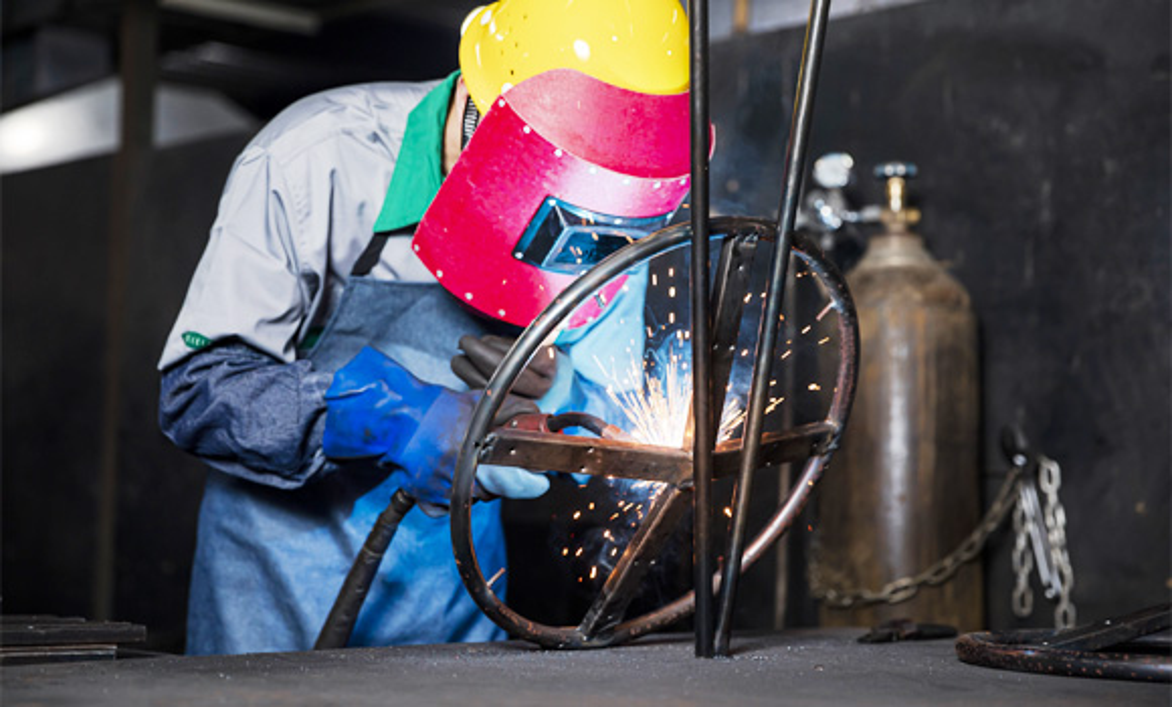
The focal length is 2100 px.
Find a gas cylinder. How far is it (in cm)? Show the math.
Location: (904, 433)
Opposite edges: (900, 615), (912, 166)
Apparent size = sqrt((912 - 900)^2 + (615 - 166)^2) = 449 px
True size ≈ 84.0 cm
Distance = focal length * true size / apparent size = 2100 * 84.0 / 449 = 392.9 cm
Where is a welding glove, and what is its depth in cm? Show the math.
Location: (415, 431)
Opposite edges: (328, 390), (544, 491)
Apparent size = sqrt((544 - 328)^2 + (491 - 390)^2) = 238 px
True size ≈ 27.5 cm
Distance = focal length * true size / apparent size = 2100 * 27.5 / 238 = 242.6 cm
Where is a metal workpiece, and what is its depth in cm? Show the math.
Location: (649, 457)
Opposite edges: (487, 615), (819, 251)
Apparent size = sqrt((819 - 487)^2 + (615 - 251)^2) = 493 px
True size ≈ 52.9 cm
Distance = focal length * true size / apparent size = 2100 * 52.9 / 493 = 225.3 cm
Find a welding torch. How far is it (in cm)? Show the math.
Location: (399, 514)
Opposite edges: (314, 647), (584, 413)
Apparent size = sqrt((584 - 314)^2 + (647 - 413)^2) = 357 px
True size ≈ 43.5 cm
Distance = focal length * true size / apparent size = 2100 * 43.5 / 357 = 255.9 cm
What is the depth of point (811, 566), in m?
4.063
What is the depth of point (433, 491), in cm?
239.4
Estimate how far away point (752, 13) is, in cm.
505.2
